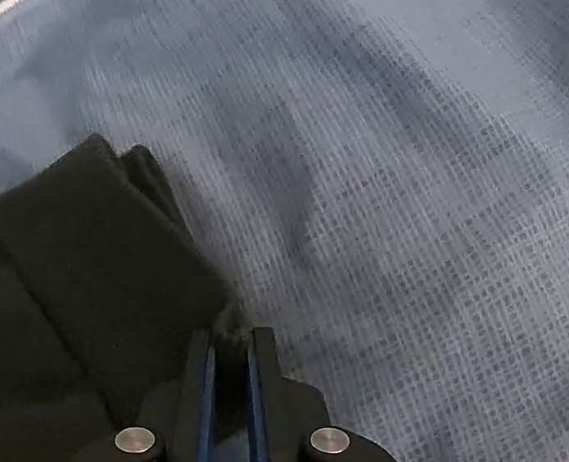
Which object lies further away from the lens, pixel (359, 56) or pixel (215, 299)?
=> pixel (359, 56)
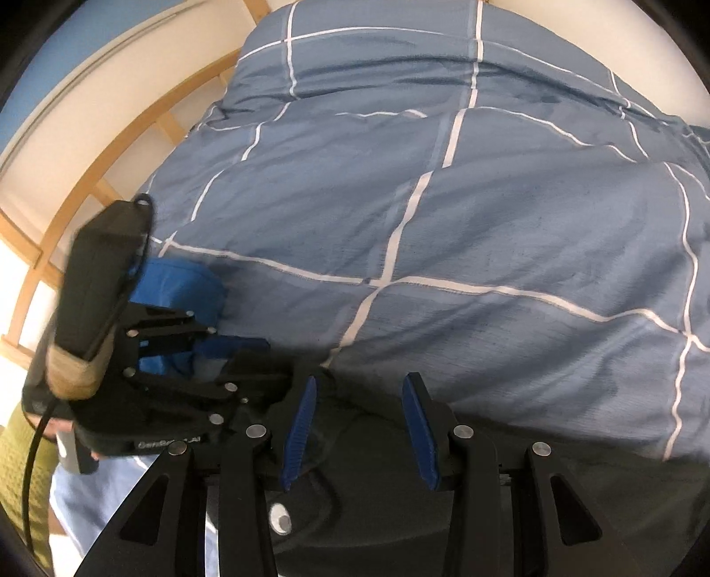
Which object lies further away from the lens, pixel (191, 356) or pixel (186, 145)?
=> pixel (186, 145)
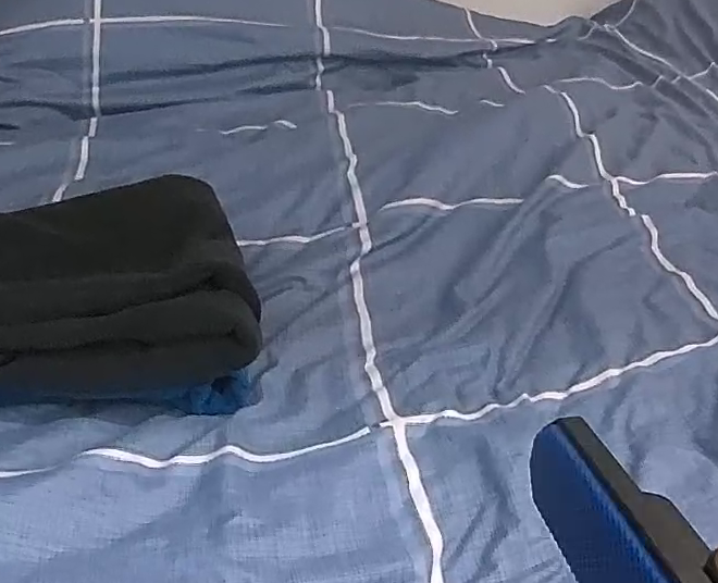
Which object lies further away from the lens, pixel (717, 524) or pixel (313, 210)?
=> pixel (313, 210)
